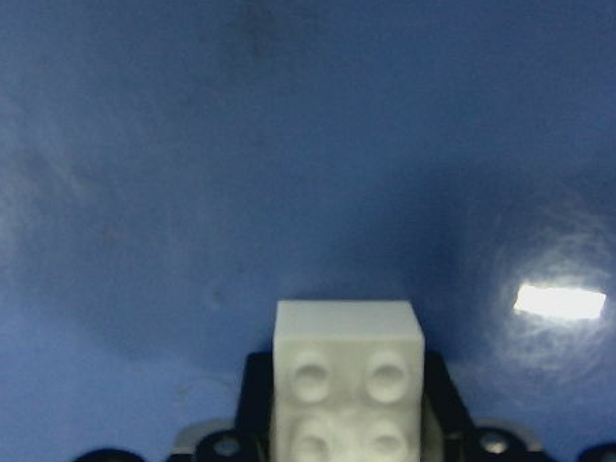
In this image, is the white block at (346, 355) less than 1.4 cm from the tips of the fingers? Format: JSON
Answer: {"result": false}
